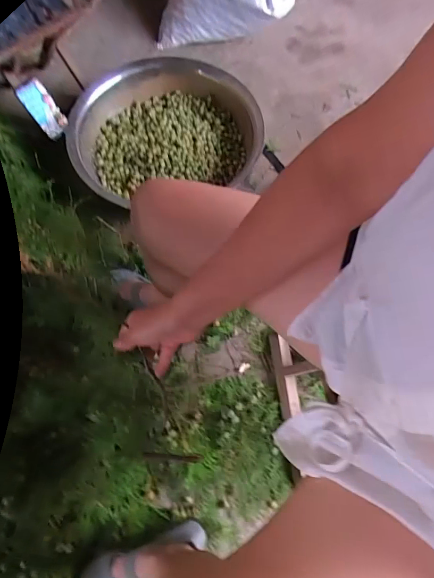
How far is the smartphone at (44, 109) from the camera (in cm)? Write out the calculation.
Edge pixels: (22, 84), (61, 136)
Physical size across the line of sight ≈ 17.2 cm
Size in the image = √((61 − 22)² + (136 − 84)²) = 65 px
Focal length ≈ 380 px
Depth = focal length × physical size ÷ size in the image = 380 × 17.2 ÷ 65 = 100.6 cm
